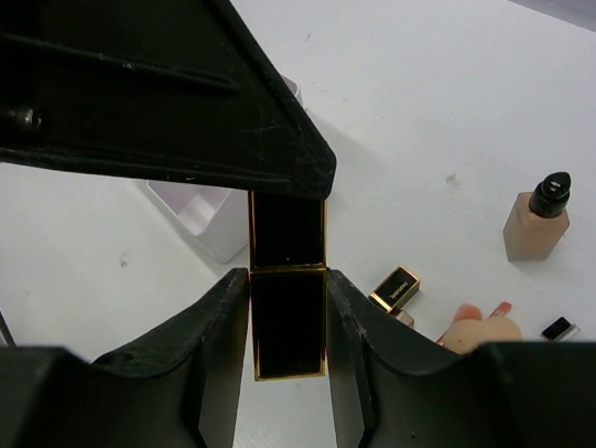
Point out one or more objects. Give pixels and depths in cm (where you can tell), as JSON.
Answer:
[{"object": "black-and-gold lipstick tube", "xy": [288, 323], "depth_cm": 13.3}, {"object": "white organizer box", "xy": [201, 213]}]

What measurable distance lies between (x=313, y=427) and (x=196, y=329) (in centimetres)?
29.9

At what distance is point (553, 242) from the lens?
34.7cm

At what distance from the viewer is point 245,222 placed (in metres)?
0.41

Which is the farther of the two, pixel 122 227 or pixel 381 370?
pixel 122 227

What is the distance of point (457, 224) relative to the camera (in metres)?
0.41

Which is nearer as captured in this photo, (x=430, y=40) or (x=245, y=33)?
(x=245, y=33)

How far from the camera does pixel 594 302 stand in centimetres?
35.5

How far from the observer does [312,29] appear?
1.929 feet

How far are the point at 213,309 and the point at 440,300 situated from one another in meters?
0.32

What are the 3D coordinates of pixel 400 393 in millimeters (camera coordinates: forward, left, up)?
(45, -11, -17)

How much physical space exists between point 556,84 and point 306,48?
0.975 ft

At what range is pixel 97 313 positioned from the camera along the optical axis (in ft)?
1.45

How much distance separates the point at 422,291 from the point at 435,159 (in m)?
0.14

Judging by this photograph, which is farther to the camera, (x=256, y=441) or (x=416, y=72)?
(x=416, y=72)

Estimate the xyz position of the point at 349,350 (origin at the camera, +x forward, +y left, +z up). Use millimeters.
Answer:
(80, -9, -23)

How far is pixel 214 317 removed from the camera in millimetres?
97

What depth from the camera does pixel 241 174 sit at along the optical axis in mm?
109
